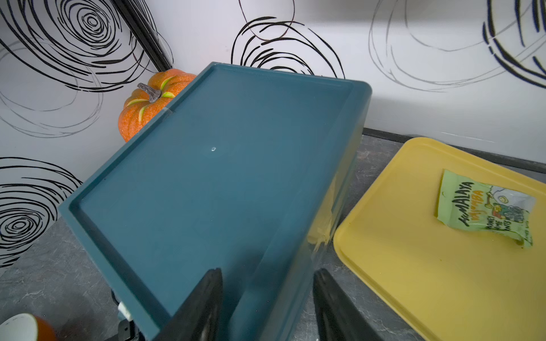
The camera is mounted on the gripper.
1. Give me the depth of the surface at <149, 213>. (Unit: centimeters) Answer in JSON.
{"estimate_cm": 13.7}
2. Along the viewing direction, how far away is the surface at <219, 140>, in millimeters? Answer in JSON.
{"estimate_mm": 161}
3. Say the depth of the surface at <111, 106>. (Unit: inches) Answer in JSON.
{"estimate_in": 22.2}
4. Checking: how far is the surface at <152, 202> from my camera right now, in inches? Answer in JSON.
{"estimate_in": 5.6}
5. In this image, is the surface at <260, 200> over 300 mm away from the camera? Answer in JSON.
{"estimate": false}
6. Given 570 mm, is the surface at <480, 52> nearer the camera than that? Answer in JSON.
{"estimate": true}
